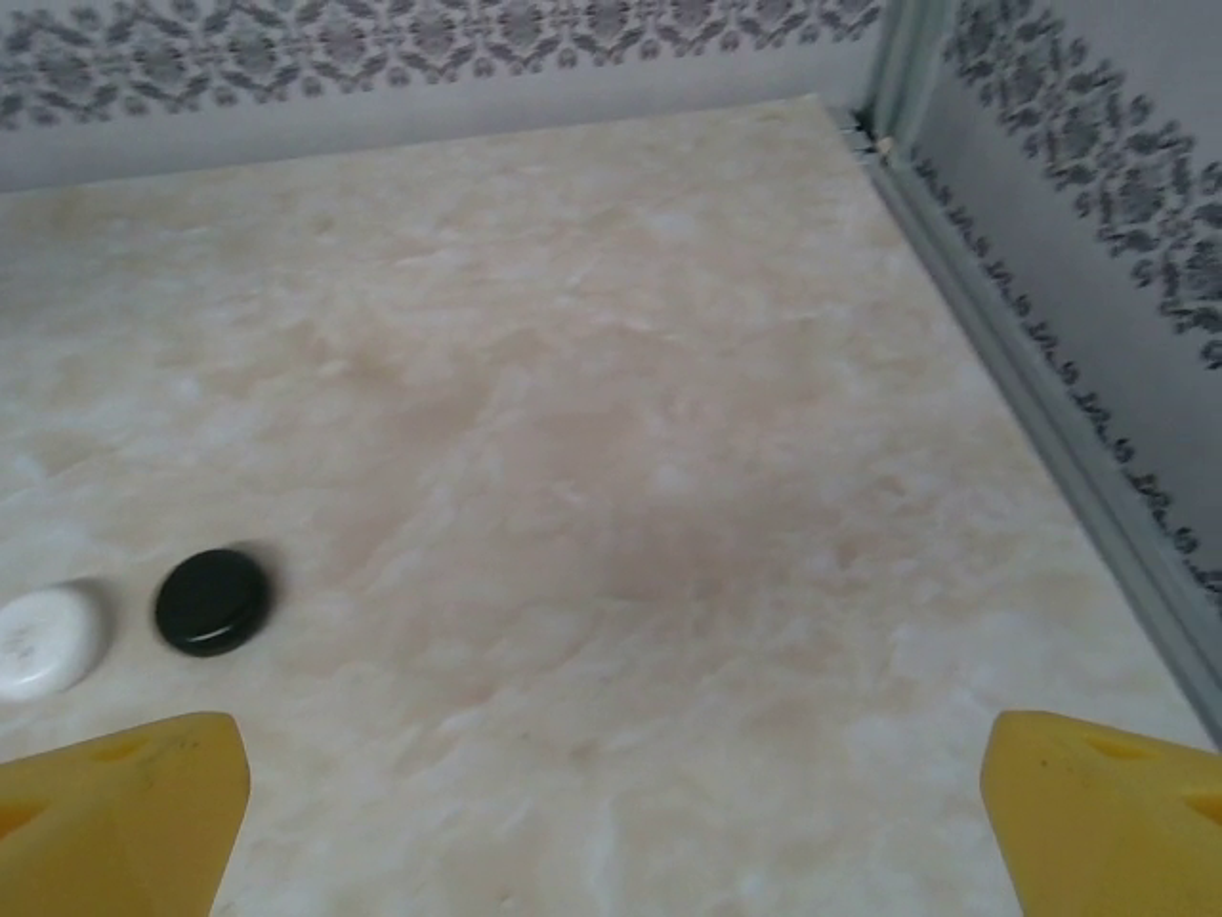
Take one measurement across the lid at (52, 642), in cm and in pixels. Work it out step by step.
True span ~ 4.6 cm
Edge pixels: (52, 587), (52, 692)
Apparent span = 692 - 587 = 105 px
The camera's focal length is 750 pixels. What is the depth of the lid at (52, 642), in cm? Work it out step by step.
Depth = focal length * true span / apparent span = 750 * 4.6 / 105 = 32.9 cm
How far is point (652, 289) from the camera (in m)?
0.456
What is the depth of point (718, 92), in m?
0.570
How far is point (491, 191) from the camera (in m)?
0.513
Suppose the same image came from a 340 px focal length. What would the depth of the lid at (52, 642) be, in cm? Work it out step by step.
Depth = focal length * true span / apparent span = 340 * 4.6 / 105 = 14.9 cm
